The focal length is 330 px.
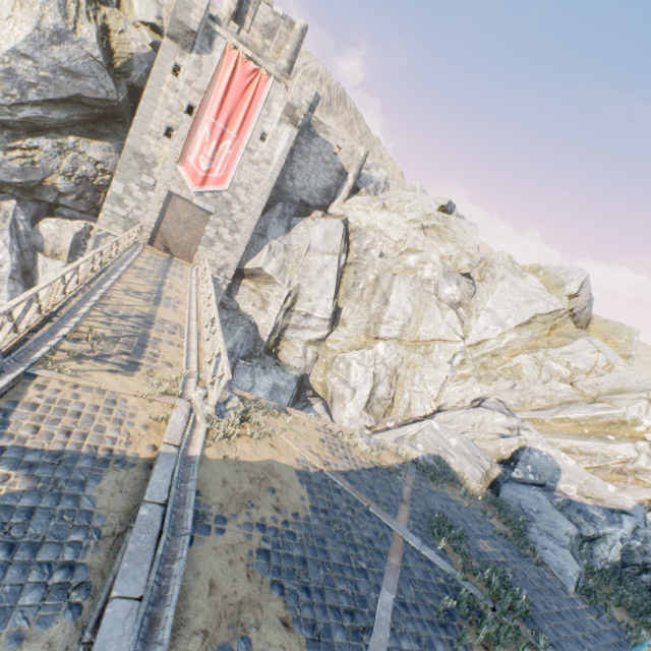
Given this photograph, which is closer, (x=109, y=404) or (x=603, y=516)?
(x=109, y=404)

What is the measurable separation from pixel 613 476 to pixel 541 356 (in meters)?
7.93

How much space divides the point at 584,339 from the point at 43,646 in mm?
26324

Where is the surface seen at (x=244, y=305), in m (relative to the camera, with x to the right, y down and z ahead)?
(-6.37, -1.56, 25.62)

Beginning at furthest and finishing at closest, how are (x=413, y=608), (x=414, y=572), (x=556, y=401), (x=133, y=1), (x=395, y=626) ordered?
1. (x=133, y=1)
2. (x=556, y=401)
3. (x=414, y=572)
4. (x=413, y=608)
5. (x=395, y=626)

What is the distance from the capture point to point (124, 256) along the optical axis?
16891 millimetres

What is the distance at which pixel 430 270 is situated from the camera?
81.0ft

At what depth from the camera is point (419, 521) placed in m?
8.45

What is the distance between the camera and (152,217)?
21.9 meters

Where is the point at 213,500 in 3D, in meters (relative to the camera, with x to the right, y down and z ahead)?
(-2.06, 3.22, 5.97)

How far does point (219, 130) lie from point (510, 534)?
2554 centimetres

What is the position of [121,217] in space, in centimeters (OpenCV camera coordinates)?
(-1332, -708, 2127)

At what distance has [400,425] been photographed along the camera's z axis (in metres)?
18.8

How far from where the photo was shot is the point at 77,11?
59.7ft

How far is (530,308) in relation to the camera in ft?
72.1

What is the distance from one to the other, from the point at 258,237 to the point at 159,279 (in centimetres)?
1124

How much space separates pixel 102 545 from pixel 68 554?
1.34 feet

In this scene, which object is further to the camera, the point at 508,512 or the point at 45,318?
the point at 508,512

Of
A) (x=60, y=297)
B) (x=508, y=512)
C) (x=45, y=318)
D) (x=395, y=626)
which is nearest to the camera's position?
(x=395, y=626)

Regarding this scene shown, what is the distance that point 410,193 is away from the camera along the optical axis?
31.1m

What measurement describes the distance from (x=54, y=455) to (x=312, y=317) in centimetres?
2031

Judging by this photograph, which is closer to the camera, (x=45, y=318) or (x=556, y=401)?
(x=45, y=318)

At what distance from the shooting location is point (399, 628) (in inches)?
214
